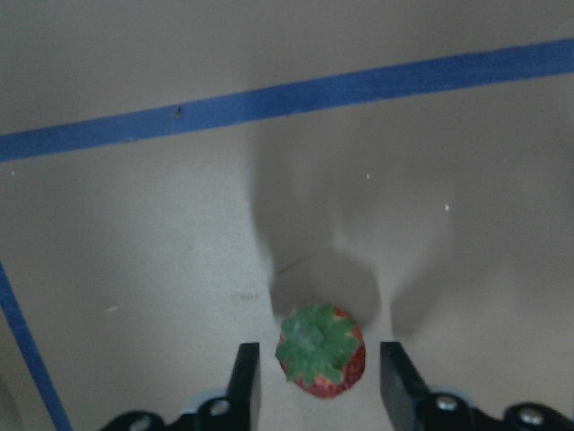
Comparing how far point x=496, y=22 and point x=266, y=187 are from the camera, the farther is point x=266, y=187.
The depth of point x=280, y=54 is thirteen centimetres.
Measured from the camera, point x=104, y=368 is nineteen centimetres away.
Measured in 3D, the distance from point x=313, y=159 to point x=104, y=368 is fourteen centimetres.
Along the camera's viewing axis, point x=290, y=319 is fifteen centimetres out.
